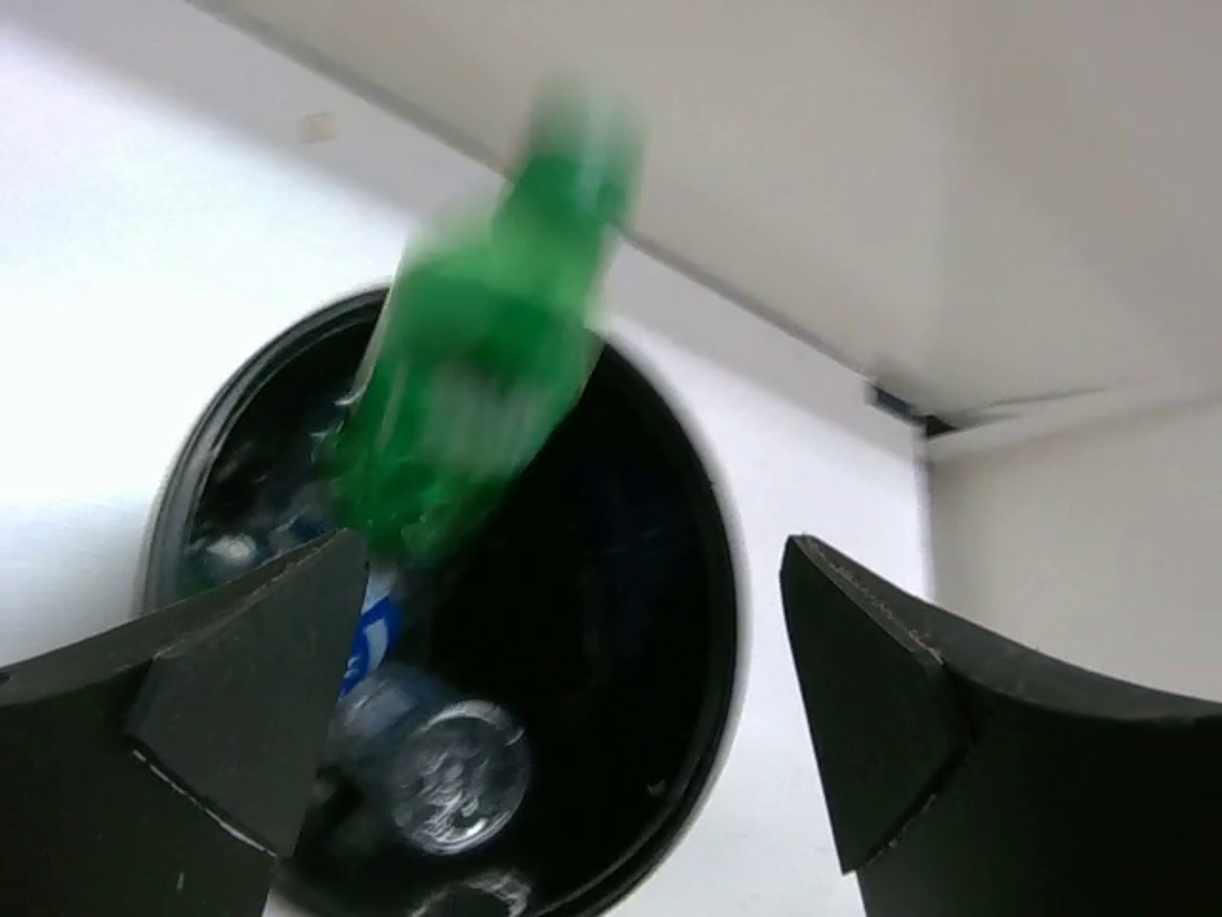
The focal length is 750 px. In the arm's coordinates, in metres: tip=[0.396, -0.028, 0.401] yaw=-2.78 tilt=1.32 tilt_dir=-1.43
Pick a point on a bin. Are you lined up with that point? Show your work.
Bin: pixel (716, 575)
Where the gripper would land if it went straight down: (165, 670)
Error right in the picture ≈ 0.170 m
Error up in the picture ≈ 0.035 m
Picture right, in the arm's axes = (cos(yaw), sin(yaw)) = (cos(-2.78), sin(-2.78)) = (-0.935, -0.354)
Picture up, in the arm's axes = (-sin(yaw), cos(yaw)) = (0.354, -0.935)
Move = error right * picture right + error up * picture up = 0.170 * (-0.935, -0.354) + 0.035 * (0.354, -0.935) = (-0.147, -0.093) m
Goal = tip + move = (0.396, -0.028) + (-0.147, -0.093) = (0.249, -0.121) m
Distance to move = sqrt((-0.147)^2 + (-0.093)^2) = 0.174 m
Lined up (within 0.02 m)? 0.174 >= 0.02, so no
